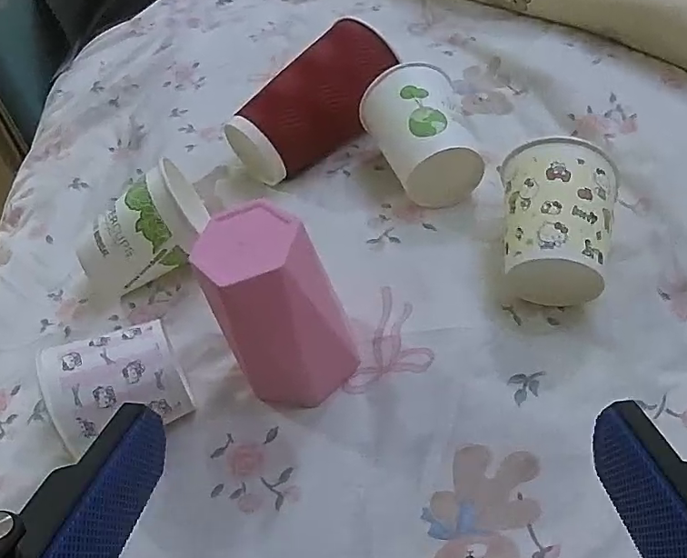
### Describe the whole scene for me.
A pink faceted cup stands upside down on a pale cloth printed with flowers, with paper cups in various designs around it. A dark red cup and a white one with a green print are toward the back, and a cup with yellow cartoon prints is on the right. Two blue and black gripper fingers reach in from the bottom corners.

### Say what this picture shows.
Several paper cups and a pink faceted cup are scattered on a floral cloth in front of a gripper.

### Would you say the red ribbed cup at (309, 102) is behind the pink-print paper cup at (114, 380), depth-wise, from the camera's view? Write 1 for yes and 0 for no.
1

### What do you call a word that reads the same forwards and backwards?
It is called a palindrome, and "level" is an example.

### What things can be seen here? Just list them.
Five paper cups, a pink faceted cup, floral fabric, gripper fingers

